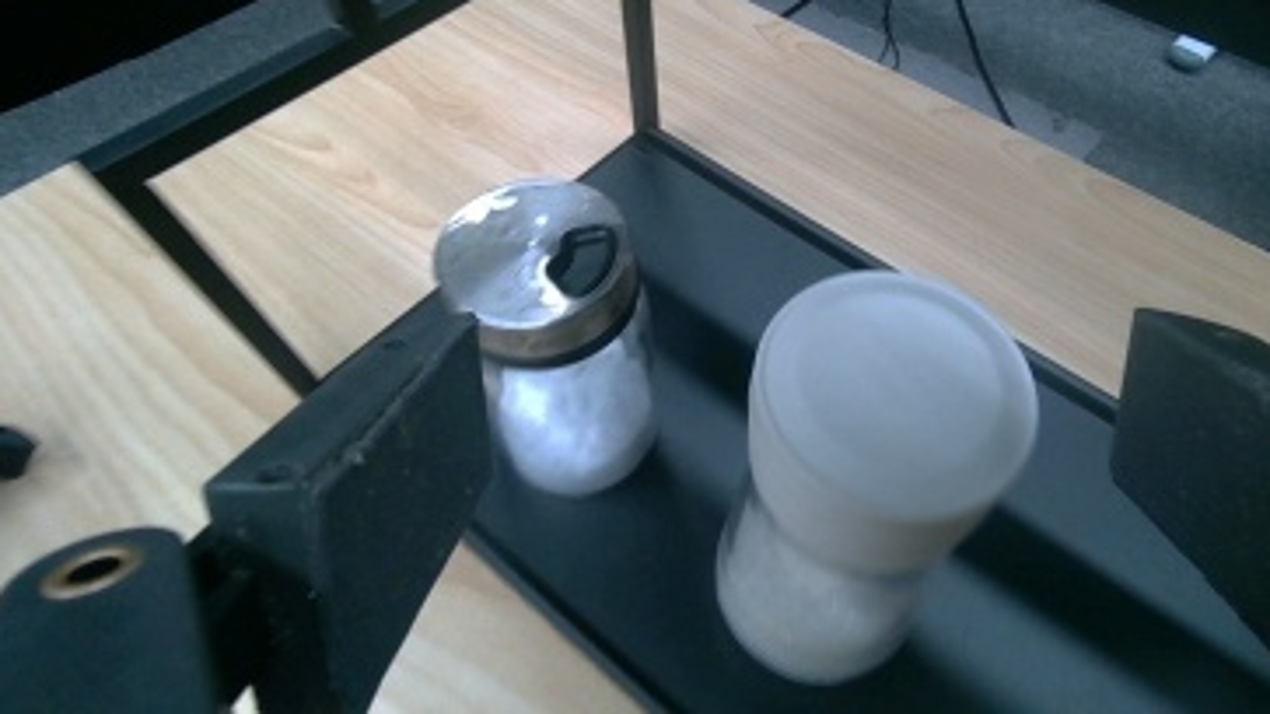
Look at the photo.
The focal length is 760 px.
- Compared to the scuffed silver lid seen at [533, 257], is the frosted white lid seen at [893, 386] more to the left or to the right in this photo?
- right
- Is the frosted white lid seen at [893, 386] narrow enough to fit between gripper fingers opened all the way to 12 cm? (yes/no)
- yes
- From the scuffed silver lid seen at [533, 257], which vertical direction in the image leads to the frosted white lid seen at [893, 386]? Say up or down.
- down
